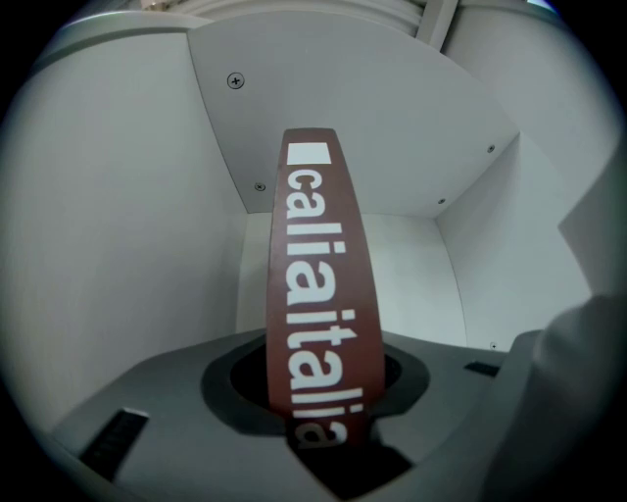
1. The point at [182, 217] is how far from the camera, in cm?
8.4 cm
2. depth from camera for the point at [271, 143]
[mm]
130 mm
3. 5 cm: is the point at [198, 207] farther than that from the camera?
Yep
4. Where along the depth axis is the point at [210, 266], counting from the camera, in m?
0.121 m
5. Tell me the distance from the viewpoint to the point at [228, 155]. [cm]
13.4 cm
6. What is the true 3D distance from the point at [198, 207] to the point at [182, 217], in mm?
22 mm
